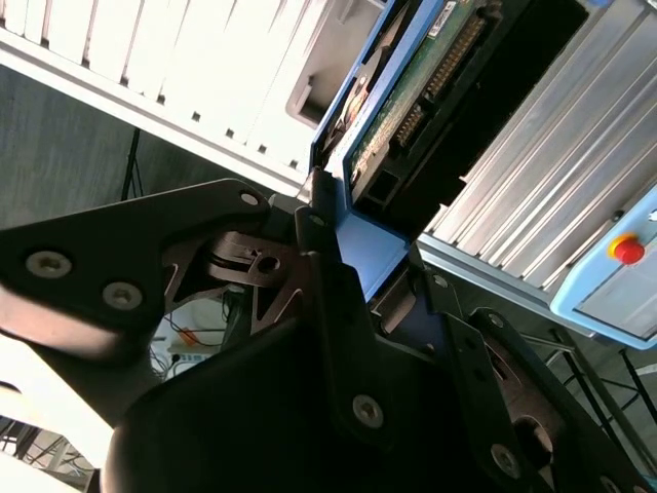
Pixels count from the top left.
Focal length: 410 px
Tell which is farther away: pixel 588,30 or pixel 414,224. pixel 588,30
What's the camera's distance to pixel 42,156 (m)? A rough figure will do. 1.27
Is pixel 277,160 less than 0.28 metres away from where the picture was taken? no
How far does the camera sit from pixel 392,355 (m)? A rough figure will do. 0.09
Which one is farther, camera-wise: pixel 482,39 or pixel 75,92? pixel 75,92
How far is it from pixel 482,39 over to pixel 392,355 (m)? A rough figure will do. 0.08
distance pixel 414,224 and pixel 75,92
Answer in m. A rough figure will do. 0.45
